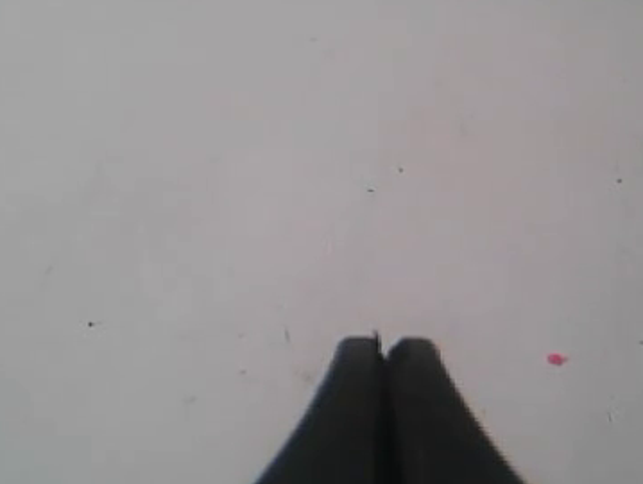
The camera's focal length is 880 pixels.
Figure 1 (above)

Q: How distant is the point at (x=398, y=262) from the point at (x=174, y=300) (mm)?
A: ~67mm.
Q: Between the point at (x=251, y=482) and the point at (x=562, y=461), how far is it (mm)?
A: ~76mm.
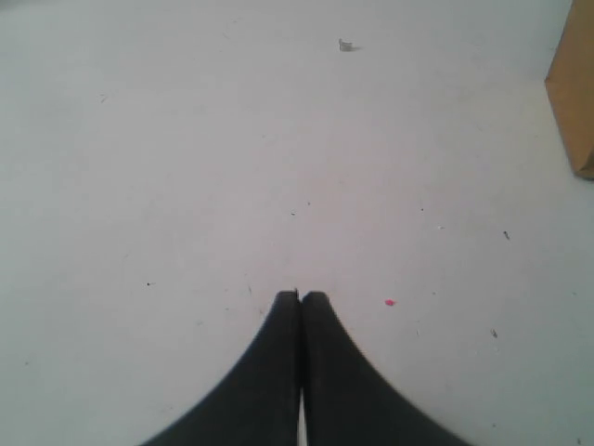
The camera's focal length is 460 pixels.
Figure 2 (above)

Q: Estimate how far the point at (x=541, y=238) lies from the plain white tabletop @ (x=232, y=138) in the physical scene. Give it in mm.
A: ~216mm.
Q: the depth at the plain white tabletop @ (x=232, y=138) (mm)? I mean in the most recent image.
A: ~346mm.
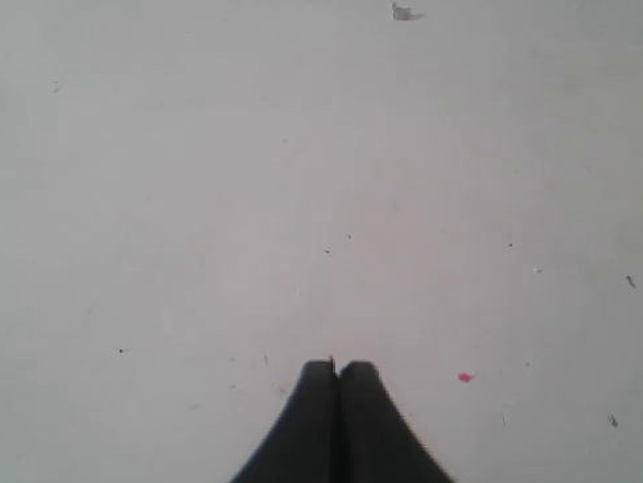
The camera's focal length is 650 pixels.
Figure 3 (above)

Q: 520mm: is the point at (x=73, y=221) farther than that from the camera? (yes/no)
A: No.
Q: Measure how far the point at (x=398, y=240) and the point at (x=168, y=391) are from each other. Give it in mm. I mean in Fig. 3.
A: ~116mm.
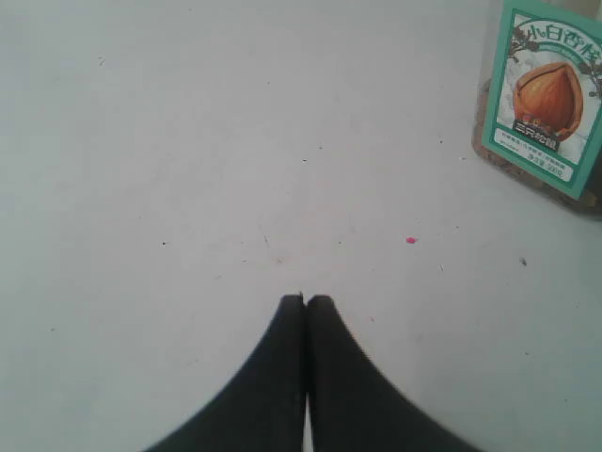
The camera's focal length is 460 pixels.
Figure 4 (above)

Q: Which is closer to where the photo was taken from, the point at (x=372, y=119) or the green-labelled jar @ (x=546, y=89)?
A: The green-labelled jar @ (x=546, y=89).
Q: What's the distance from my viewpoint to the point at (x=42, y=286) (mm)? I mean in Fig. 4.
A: ~290mm.
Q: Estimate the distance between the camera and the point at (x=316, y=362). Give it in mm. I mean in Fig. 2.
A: ~83mm.
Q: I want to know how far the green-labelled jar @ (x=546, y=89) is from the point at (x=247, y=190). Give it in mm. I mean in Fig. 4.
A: ~182mm.
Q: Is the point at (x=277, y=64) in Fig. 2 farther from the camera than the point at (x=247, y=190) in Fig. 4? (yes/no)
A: Yes.
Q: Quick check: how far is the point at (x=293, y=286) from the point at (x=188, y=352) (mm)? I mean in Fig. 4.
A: ~66mm.
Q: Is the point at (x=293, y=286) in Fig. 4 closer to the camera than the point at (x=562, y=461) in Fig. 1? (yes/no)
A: No.
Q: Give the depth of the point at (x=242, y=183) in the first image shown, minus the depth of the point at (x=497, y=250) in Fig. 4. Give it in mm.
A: 43mm.
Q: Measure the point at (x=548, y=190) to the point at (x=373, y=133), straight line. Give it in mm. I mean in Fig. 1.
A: ~64mm.
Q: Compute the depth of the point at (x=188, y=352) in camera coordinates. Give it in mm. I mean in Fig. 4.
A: ~246mm.
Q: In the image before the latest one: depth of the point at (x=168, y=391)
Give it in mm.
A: ~242mm.
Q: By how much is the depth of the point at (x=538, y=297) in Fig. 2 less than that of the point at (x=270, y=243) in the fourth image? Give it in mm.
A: 49mm.
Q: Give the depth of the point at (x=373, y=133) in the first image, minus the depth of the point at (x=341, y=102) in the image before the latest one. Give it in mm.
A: -61mm.
